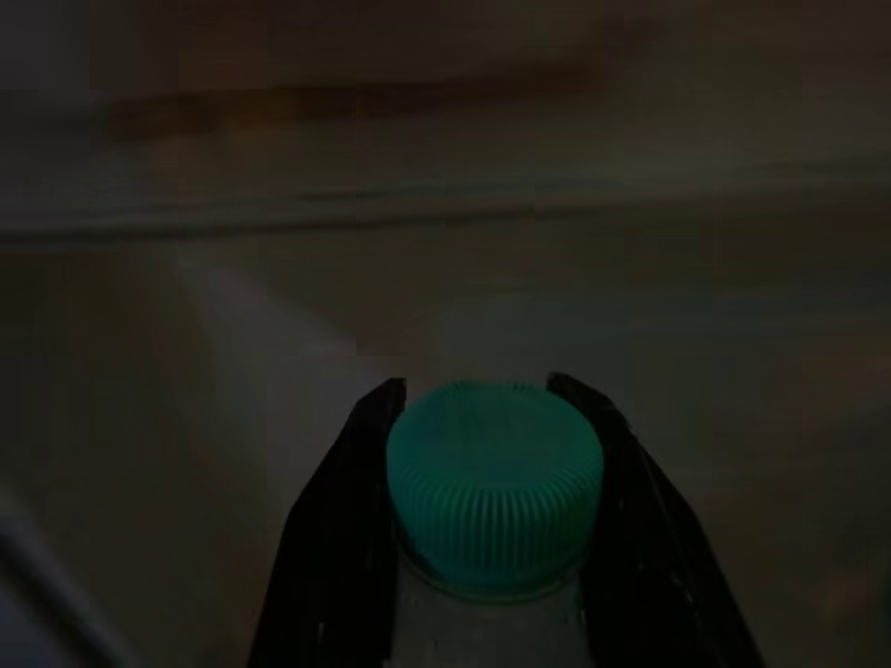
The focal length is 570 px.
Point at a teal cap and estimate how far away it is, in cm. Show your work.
Position in the image: (493, 462)
Edge pixels: (494, 383), (494, 594)
Size in the image = 594 - 383 = 211 px
Real size: about 2.7 cm
Distance from the camera = focal length * real size / size in the image = 570 * 2.7 / 211 = 7.3 cm
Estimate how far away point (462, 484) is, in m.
0.064
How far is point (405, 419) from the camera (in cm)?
7.4
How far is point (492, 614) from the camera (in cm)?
7.1
